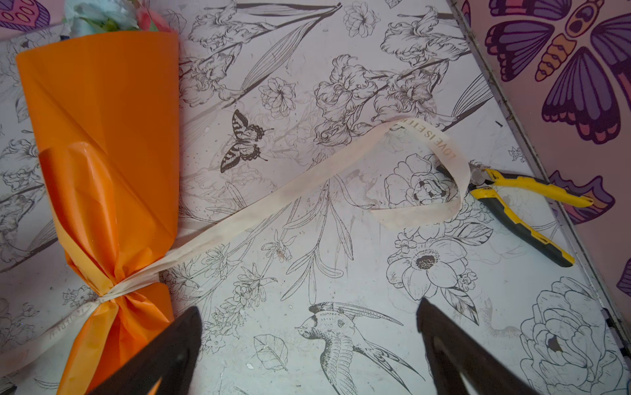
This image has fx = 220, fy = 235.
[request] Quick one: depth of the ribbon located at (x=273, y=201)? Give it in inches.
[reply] 11.7
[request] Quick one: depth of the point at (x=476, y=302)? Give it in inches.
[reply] 10.2
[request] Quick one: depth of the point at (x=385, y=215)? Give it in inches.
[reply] 11.3
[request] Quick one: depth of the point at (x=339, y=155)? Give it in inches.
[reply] 12.1
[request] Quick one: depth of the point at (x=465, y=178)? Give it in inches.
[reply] 10.4
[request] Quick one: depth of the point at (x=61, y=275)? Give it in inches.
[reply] 11.5
